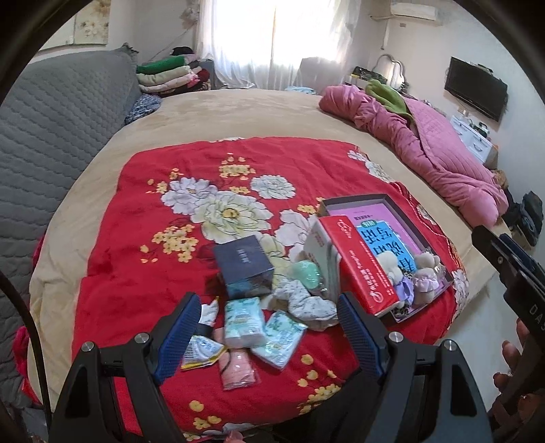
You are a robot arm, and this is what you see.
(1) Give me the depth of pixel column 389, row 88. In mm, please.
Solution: ~865mm
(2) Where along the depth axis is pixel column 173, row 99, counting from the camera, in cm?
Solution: ~117.9cm
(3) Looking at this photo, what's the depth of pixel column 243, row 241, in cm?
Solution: ~32.5cm
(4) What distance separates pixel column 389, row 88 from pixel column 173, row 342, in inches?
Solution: ~57.1in
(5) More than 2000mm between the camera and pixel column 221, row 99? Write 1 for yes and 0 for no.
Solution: 0
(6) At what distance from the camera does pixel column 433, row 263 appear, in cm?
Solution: ~31.2cm
